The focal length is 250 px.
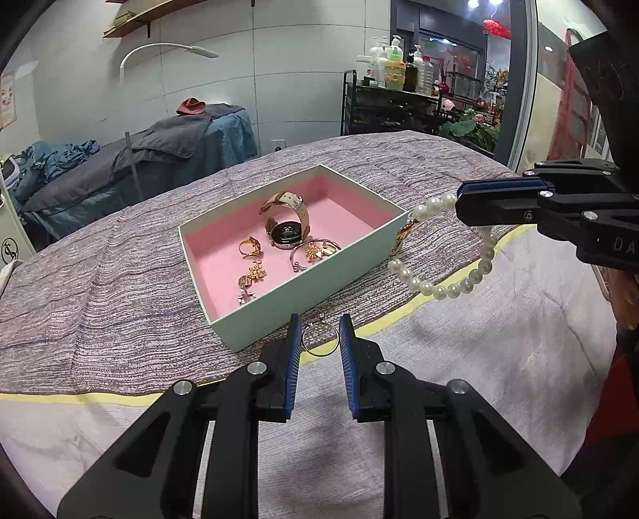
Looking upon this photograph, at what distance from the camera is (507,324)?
166 millimetres

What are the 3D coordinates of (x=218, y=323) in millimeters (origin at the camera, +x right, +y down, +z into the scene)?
(-69, 45, 155)

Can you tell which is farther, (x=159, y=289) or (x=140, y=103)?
(x=140, y=103)

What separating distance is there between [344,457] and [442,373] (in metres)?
0.09

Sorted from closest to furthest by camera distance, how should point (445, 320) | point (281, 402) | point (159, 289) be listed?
point (281, 402)
point (445, 320)
point (159, 289)

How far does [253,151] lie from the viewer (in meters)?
1.09

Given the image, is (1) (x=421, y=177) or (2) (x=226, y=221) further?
(1) (x=421, y=177)

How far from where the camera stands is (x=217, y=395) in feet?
0.22

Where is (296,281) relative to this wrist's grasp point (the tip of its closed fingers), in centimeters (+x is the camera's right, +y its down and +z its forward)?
(-1.6, -1.7, 4.9)

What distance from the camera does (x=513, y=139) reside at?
46.39 inches

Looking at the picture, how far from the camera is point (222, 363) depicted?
17.8cm

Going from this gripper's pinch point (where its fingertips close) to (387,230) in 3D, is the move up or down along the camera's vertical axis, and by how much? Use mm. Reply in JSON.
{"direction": "up", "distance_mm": 60}

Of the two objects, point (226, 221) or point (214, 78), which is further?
point (214, 78)

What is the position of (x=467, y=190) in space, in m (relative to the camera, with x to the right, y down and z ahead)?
(0.077, -0.035, 0.107)

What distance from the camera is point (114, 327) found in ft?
0.62

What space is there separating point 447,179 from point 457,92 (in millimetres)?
4793

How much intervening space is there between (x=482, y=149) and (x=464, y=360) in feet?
7.93

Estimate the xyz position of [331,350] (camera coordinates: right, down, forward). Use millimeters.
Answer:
(10, 73, 183)

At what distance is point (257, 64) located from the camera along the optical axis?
3.268ft

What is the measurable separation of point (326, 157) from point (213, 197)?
0.21m

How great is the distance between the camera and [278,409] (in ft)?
0.21

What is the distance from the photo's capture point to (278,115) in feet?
3.97

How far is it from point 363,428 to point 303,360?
71 mm

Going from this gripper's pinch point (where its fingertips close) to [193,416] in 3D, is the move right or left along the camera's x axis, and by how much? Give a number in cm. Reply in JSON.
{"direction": "left", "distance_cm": 3.8}

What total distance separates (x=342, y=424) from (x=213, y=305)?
158mm

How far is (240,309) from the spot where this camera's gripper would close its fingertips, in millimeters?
62

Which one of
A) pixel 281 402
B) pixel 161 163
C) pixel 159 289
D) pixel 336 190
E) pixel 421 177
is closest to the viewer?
pixel 281 402
